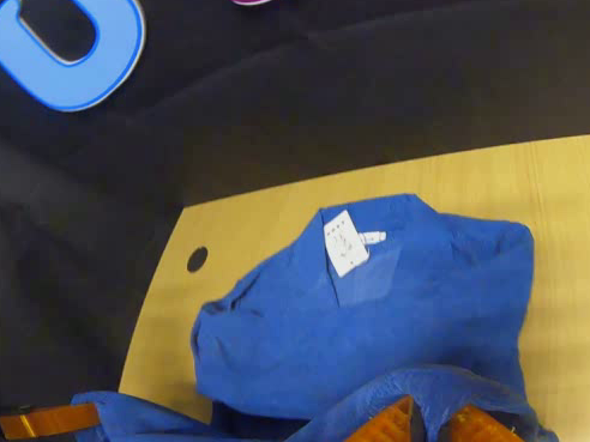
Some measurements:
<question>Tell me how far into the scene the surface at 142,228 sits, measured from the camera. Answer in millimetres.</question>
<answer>The surface at 142,228 sits about 931 millimetres away.</answer>
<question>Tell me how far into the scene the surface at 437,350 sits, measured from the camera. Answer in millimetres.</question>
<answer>The surface at 437,350 sits about 325 millimetres away.</answer>
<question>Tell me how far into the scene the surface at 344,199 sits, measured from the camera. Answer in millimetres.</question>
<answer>The surface at 344,199 sits about 565 millimetres away.</answer>
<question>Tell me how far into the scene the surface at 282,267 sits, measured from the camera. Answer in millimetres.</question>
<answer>The surface at 282,267 sits about 537 millimetres away.</answer>
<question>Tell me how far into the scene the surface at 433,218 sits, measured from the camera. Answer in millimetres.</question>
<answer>The surface at 433,218 sits about 427 millimetres away.</answer>
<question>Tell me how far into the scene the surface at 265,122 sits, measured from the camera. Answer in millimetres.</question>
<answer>The surface at 265,122 sits about 522 millimetres away.</answer>
